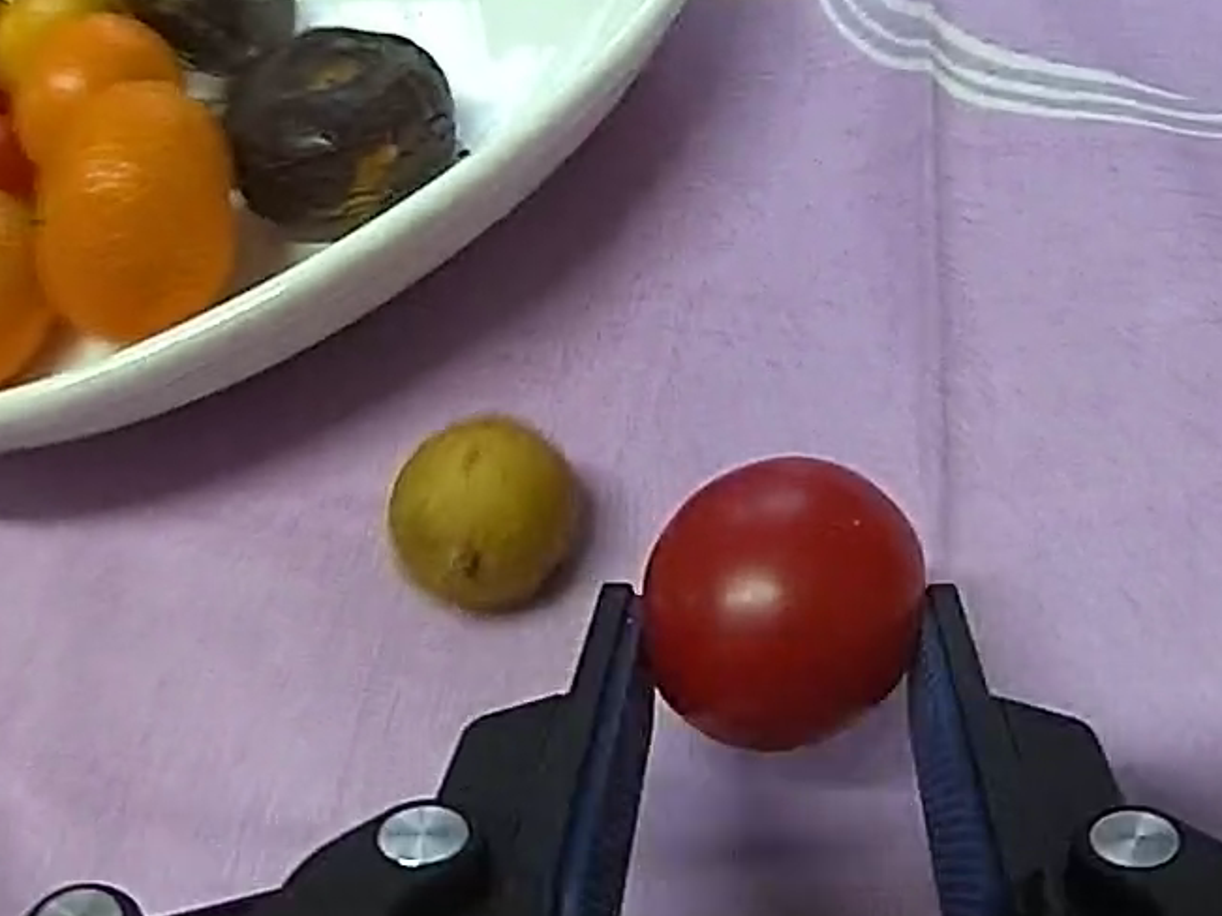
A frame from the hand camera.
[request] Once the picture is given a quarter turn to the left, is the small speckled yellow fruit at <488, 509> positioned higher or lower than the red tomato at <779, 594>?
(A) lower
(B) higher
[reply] A
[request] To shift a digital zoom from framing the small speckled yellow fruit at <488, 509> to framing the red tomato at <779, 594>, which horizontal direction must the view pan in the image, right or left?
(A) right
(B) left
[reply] A
